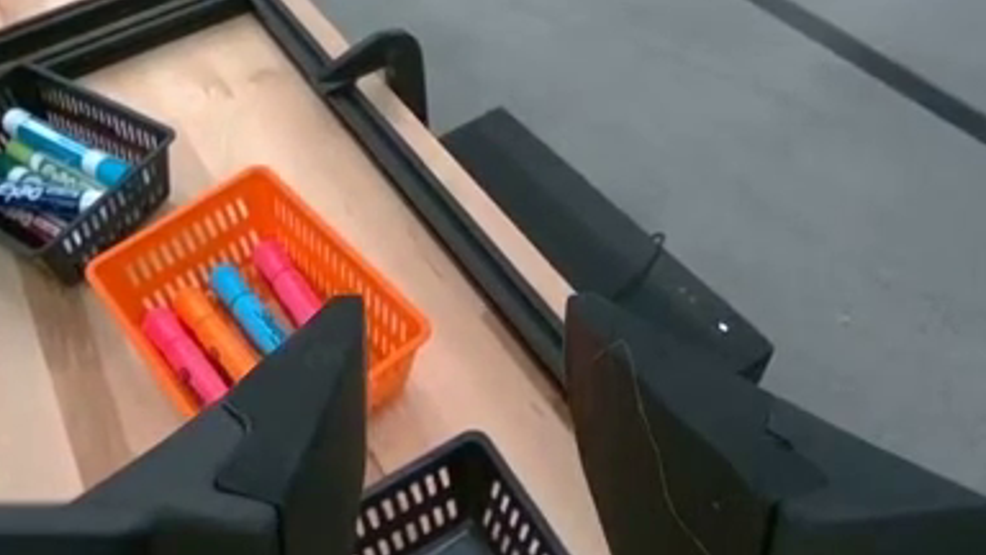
Input: Turn this picture through a half turn: is the orange basket at (247,211) then on the right or left of it?
Output: right
Input: Turning the picture 90 degrees anticlockwise into portrait, which half would hold the orange basket at (247,211), the bottom or top?
Output: bottom
